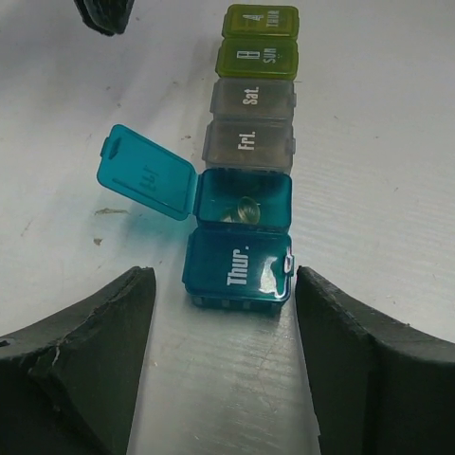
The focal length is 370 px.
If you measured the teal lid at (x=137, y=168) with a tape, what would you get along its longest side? Maybe 4.1 cm.
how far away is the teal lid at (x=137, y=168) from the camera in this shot It's 13.9 cm away.
